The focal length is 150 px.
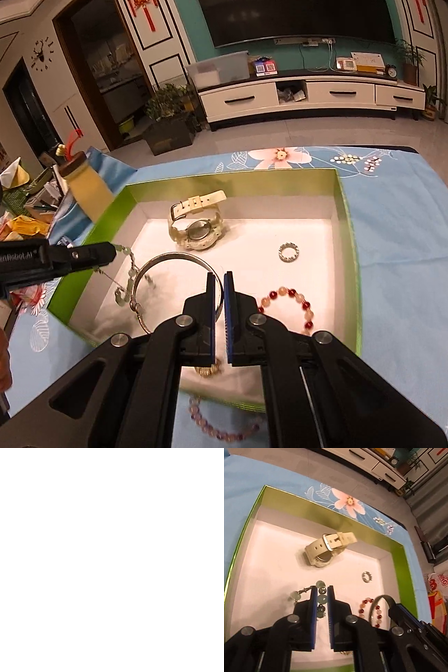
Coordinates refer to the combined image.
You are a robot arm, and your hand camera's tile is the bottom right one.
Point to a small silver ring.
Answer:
(367, 577)

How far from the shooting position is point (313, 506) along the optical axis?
19.0 cm

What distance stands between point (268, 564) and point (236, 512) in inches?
4.06

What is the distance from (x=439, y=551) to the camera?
1.785m

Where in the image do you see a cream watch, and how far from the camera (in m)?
(326, 548), 0.190 m

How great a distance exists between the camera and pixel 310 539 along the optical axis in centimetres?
24.7

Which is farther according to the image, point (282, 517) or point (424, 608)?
point (424, 608)

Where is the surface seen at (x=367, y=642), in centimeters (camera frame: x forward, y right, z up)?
(6.5, 1.7, -4.1)

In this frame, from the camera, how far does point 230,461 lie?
0.675 ft

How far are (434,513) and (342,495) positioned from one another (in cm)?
230.7

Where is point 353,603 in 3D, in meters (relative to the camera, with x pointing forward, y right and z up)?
(0.246, 0.031, -0.074)

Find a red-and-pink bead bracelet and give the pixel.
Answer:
[366, 604]

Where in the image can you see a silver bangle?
(379, 599)

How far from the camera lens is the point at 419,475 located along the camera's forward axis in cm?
195.5

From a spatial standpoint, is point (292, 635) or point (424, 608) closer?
point (292, 635)

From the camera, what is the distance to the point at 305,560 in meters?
0.226

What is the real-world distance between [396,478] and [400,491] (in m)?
0.445

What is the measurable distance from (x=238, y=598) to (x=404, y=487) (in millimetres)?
2686

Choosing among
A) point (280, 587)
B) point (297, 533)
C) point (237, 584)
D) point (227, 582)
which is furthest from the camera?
point (297, 533)

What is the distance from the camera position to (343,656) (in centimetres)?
19.3

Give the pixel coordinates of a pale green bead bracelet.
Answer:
(295, 596)

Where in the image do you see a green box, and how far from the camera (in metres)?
(236, 553), 0.105 metres

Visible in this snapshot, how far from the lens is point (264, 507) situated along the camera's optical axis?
0.182 meters
